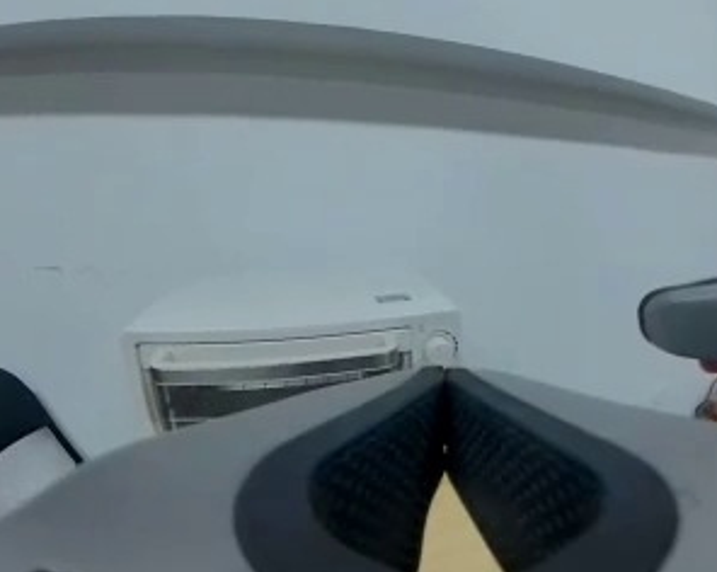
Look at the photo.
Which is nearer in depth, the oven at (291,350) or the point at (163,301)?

the oven at (291,350)

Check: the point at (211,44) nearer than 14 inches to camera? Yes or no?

no

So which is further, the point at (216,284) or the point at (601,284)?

the point at (601,284)

